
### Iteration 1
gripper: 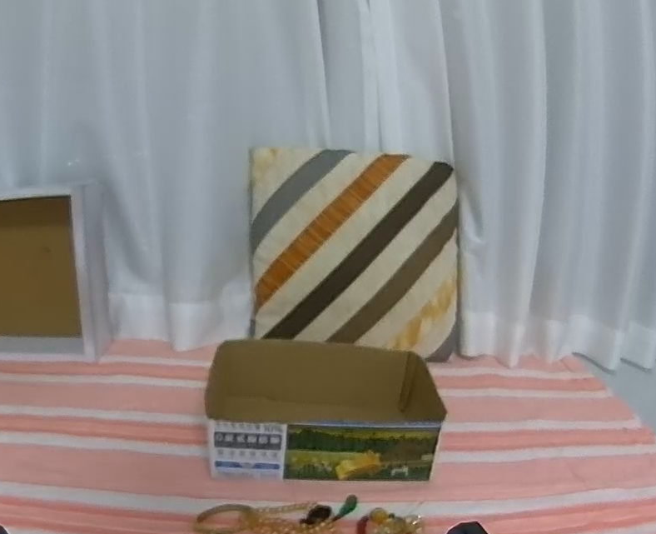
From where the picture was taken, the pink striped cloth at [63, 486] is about 0.491 m away.
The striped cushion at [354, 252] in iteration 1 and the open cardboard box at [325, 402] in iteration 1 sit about 0.274 m from each other.
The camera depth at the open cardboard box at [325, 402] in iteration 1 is 0.753 m.

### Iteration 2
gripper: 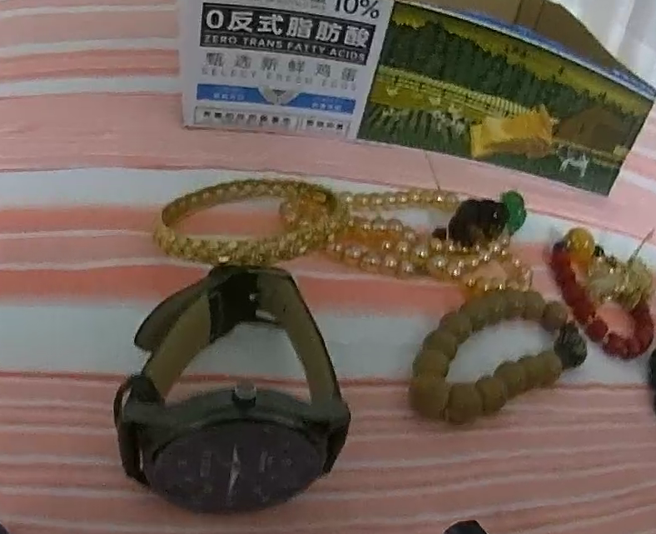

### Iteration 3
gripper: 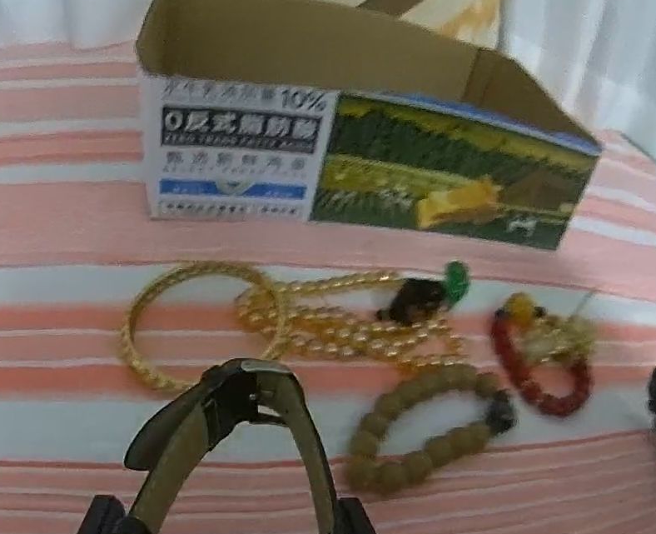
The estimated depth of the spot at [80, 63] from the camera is 0.468 m.
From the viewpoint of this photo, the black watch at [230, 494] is 0.150 m away.
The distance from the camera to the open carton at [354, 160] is 0.266 m.
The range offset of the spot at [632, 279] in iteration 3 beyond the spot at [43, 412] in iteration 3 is 0.205 m.
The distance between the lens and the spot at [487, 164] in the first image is 0.929 m.
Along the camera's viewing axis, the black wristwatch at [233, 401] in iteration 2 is 0.093 m out.
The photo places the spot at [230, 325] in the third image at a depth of 0.210 m.
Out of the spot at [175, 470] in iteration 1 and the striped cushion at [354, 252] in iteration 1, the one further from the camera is the striped cushion at [354, 252] in iteration 1.
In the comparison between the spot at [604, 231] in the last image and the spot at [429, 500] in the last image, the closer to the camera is the spot at [429, 500] in the last image.
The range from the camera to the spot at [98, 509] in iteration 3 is 0.092 m.
